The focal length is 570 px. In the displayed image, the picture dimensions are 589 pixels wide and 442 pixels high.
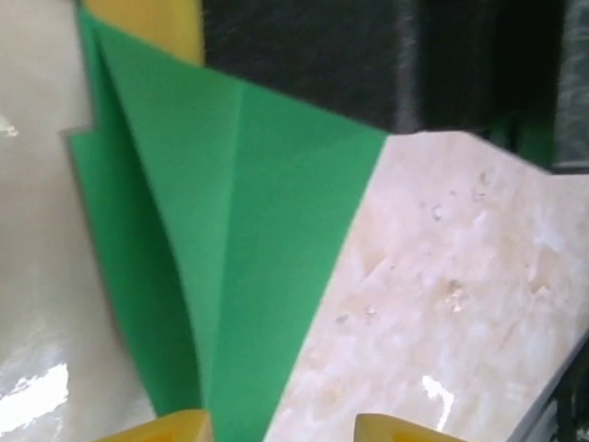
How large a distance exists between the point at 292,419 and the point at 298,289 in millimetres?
40

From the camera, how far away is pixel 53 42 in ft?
0.363

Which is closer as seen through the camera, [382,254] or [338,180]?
[338,180]

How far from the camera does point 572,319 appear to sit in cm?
37.5

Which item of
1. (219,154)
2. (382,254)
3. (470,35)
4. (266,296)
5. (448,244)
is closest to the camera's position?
(470,35)

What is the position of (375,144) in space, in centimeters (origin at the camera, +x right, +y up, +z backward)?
(2.7, 2.6, -19.0)

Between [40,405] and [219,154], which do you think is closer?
[40,405]

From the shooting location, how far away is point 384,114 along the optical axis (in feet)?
0.272

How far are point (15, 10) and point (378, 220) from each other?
13.1 cm

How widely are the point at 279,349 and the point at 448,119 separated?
98 mm

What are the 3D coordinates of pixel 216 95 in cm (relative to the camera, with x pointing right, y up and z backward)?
(-1.9, 3.0, -13.6)

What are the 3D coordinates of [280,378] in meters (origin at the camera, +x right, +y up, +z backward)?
(-0.004, -0.046, -0.164)

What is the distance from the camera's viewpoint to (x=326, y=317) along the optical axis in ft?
0.593

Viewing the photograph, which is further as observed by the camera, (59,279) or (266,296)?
(266,296)

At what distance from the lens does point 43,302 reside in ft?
0.368

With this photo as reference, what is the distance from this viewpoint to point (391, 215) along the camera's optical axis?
20.5 centimetres

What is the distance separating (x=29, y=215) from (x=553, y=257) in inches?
12.13

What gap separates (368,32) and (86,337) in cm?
8.5

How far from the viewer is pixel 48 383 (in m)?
0.114

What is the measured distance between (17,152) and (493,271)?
22.7 centimetres

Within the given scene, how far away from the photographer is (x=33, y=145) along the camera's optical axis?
0.109 meters

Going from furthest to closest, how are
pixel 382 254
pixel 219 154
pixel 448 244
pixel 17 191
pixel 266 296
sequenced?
pixel 448 244 → pixel 382 254 → pixel 266 296 → pixel 219 154 → pixel 17 191

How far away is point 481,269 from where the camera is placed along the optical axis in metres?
0.264
